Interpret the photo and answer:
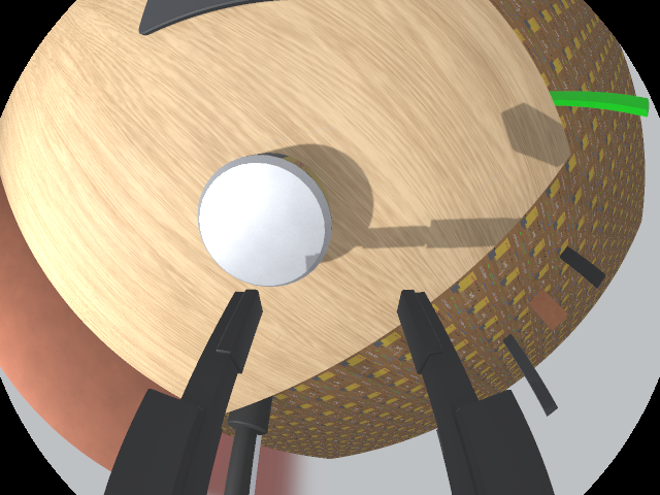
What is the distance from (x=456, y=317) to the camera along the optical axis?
4.412 ft

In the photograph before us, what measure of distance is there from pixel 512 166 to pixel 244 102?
8.50 inches

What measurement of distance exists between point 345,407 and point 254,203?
8.347 ft

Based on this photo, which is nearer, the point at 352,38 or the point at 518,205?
the point at 352,38

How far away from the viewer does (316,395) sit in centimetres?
177.4

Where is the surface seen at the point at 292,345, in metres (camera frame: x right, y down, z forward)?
(-0.040, 0.105, 0.218)

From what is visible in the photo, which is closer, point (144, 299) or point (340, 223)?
point (340, 223)

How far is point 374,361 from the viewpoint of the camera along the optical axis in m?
1.520

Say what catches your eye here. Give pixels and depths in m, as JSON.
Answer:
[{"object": "can", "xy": [265, 219], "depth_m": 0.118}]

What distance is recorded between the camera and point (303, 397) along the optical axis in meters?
1.797

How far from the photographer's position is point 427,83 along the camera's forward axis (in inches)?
4.39

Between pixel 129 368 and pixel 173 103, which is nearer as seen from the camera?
pixel 173 103

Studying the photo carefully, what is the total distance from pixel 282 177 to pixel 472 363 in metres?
2.494

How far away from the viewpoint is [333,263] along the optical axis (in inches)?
6.79

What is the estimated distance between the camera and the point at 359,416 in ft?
6.862

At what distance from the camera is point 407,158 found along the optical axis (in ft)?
0.449

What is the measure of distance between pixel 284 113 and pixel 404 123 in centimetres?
8.0

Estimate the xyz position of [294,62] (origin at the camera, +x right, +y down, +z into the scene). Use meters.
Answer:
(-0.023, -0.120, 0.106)
